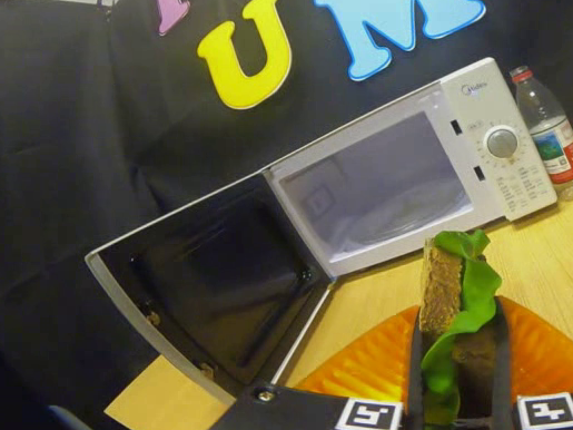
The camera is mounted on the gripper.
**Which of the point at (288, 275) and the orange ribbed plate at (549, 363) is at the greater distance from the camera?
a) the point at (288, 275)
b) the orange ribbed plate at (549, 363)**
a)

**I want to know how far the point at (351, 133) is from the camera.
a) 0.332 metres
b) 0.482 metres
c) 0.701 metres**
b)

**What's the range from the camera to the point at (234, 181)?
a) 1.652 metres
b) 1.059 metres**
b)

**How much distance separates the camera from the point at (551, 191)?
a) 1.971 metres
b) 1.129 metres
c) 0.647 metres
d) 0.371 metres**
d)

